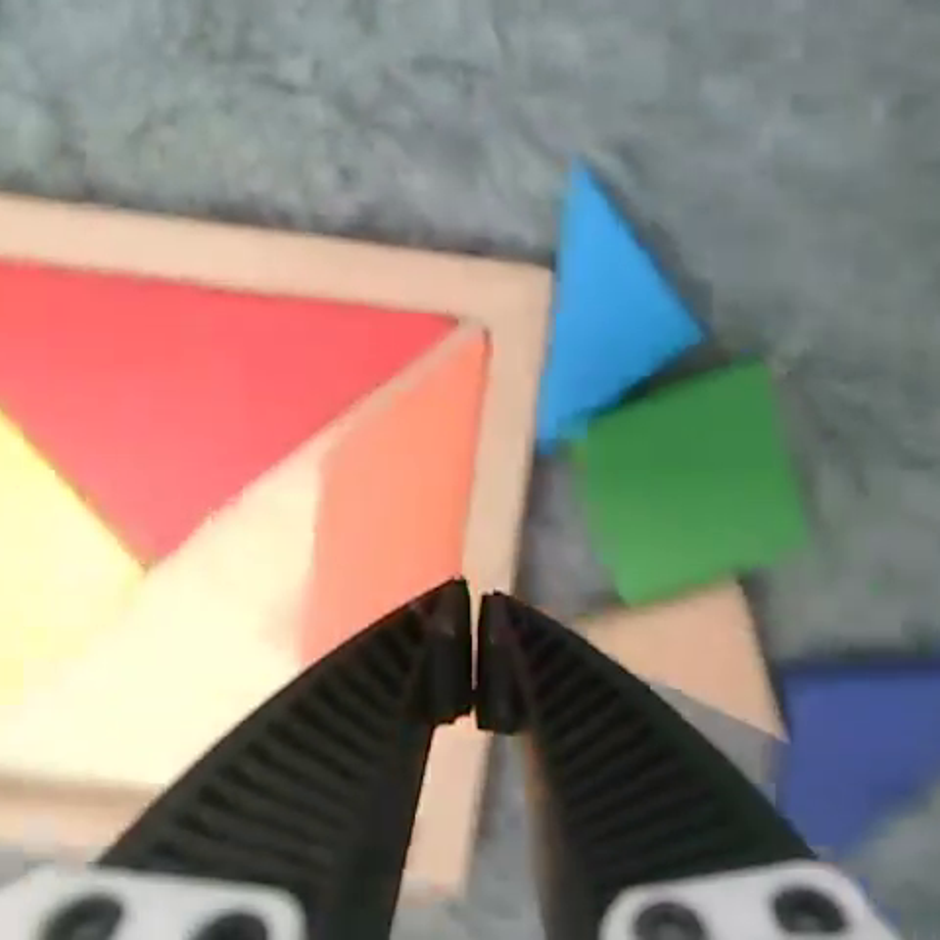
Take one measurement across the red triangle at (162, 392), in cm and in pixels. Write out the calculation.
Physical span ≈ 5.0 cm
Opposite edges: (141, 561), (177, 283)
Span in pixels = √((177 − 141)² + (561 − 283)²) = 280 px
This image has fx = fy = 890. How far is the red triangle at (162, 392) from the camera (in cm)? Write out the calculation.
Distance from the camera = focal length × physical span / span in pixels = 890 × 5.0 / 280 = 15.9 cm
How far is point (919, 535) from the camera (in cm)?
16.6
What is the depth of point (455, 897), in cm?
18.8
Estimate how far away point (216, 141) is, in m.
0.151
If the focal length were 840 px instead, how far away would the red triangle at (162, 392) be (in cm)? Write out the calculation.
Distance from the camera = focal length × physical span / span in pixels = 840 × 5.0 / 280 = 15.0 cm
